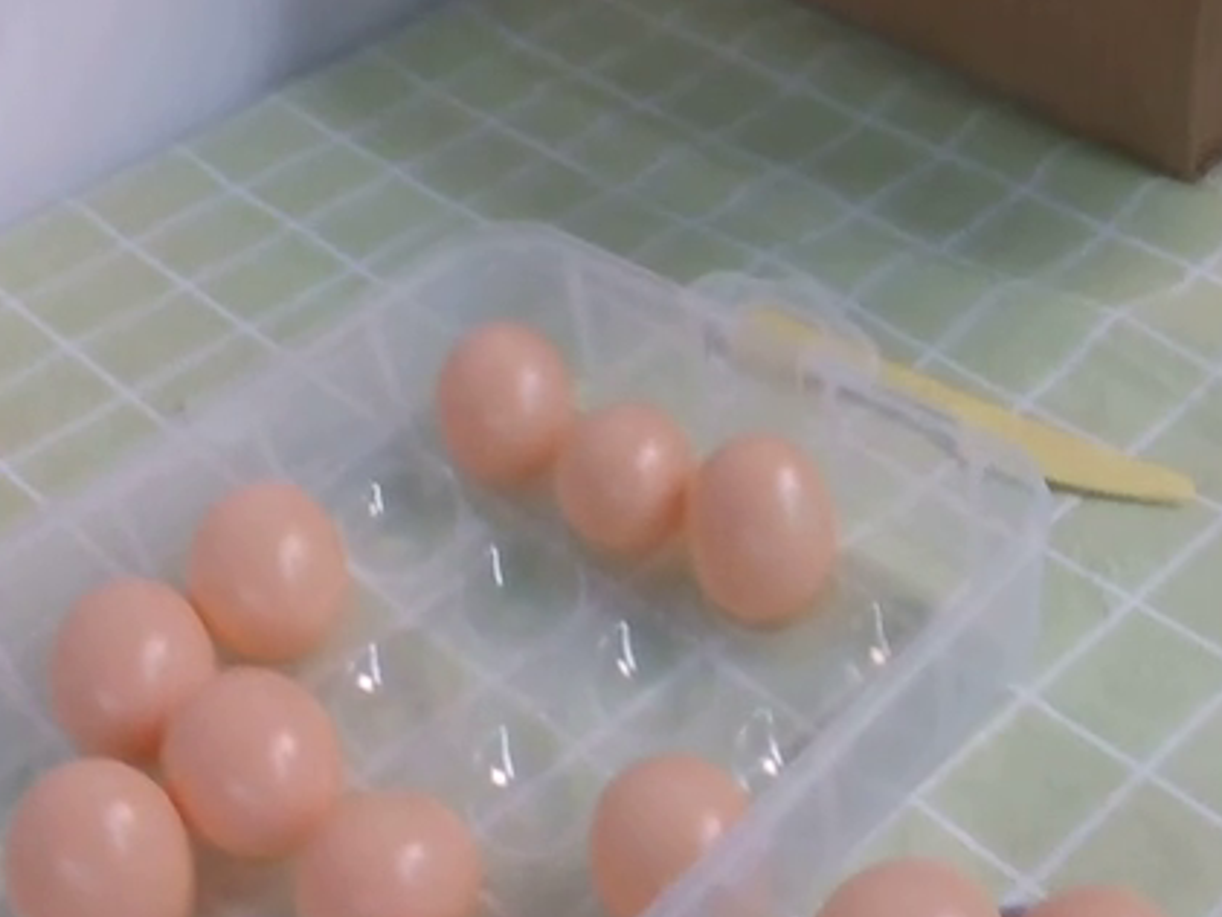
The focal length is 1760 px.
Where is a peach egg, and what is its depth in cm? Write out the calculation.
Location: (132, 651)
Edges: (71, 733), (179, 593)
Size in pixels = sqrt((179 - 71)^2 + (733 - 593)^2) = 177 px
True size ≈ 4.5 cm
Depth = focal length * true size / size in pixels = 1760 * 4.5 / 177 = 44.7 cm
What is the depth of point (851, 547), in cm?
52.1
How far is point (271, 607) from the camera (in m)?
0.48
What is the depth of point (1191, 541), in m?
0.52
